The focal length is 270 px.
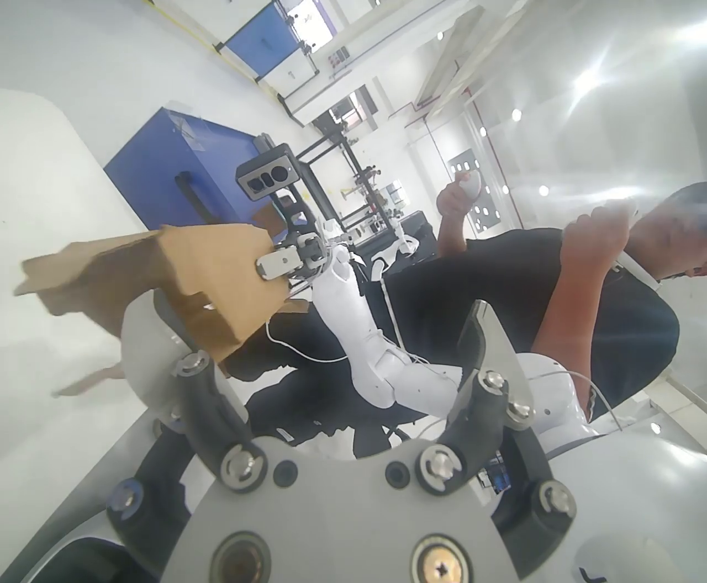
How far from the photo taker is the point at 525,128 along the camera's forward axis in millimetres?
5135

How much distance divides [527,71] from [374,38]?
298.0cm

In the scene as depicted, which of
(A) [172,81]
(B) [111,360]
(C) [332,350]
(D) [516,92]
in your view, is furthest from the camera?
(D) [516,92]

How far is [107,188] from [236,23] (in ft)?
16.174

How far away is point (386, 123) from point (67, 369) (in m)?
7.800

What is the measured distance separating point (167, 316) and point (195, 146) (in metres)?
0.668

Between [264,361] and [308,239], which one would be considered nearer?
[308,239]

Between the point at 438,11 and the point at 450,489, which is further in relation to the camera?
the point at 438,11

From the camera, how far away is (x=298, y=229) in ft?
1.147

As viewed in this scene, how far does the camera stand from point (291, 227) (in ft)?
1.146

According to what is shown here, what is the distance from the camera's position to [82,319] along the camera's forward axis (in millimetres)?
375

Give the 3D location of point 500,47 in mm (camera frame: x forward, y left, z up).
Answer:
(4937, -3189, 4958)

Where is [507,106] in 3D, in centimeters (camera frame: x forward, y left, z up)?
(531.0, -347.3, 390.6)

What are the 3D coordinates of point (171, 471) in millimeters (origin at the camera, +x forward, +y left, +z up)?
(74, 50, -52)

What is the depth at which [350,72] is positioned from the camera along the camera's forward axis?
5166 millimetres

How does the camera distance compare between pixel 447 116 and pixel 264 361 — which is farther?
pixel 447 116

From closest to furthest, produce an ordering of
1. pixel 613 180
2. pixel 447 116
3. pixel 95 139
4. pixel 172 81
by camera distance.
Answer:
1. pixel 95 139
2. pixel 172 81
3. pixel 613 180
4. pixel 447 116

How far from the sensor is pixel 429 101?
6.586 meters

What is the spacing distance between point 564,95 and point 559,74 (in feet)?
1.210

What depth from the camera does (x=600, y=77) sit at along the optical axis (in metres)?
3.618

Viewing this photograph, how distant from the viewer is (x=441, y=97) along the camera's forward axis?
6.285m

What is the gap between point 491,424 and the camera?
0.222 ft

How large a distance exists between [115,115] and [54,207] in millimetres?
1802
